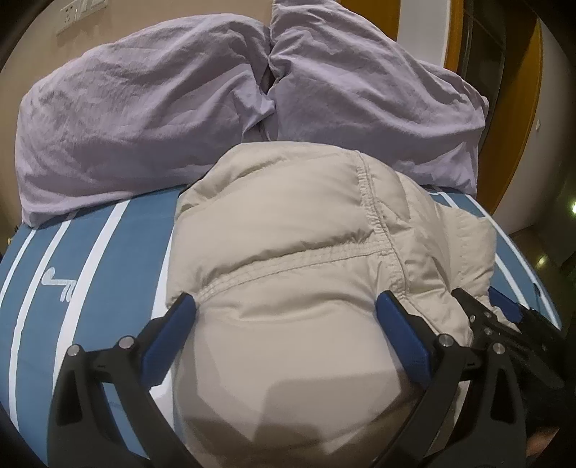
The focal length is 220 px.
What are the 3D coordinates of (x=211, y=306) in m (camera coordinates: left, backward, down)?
(0.042, -0.113, 0.039)

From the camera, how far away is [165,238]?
0.837 ft

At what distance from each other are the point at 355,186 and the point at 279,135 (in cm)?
25.9

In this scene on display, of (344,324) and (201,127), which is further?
(201,127)

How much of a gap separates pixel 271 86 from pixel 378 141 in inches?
8.64

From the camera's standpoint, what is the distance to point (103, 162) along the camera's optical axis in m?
0.250

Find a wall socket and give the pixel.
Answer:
(79, 14)

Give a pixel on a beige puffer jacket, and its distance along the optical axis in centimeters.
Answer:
[288, 251], 12.1 centimeters

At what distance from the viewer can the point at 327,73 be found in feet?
0.926

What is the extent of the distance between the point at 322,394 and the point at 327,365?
0.014m

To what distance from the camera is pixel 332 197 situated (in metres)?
0.138

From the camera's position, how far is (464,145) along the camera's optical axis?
1.322 ft

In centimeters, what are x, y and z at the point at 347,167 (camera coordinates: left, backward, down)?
(-4.4, -15.2, -5.0)

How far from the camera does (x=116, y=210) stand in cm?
28.7

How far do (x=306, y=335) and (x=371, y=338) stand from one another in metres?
0.033

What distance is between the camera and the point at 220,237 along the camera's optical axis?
130mm

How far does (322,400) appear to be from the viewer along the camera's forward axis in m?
0.076

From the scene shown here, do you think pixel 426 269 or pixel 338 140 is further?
pixel 338 140

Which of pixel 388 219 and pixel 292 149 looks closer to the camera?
pixel 388 219
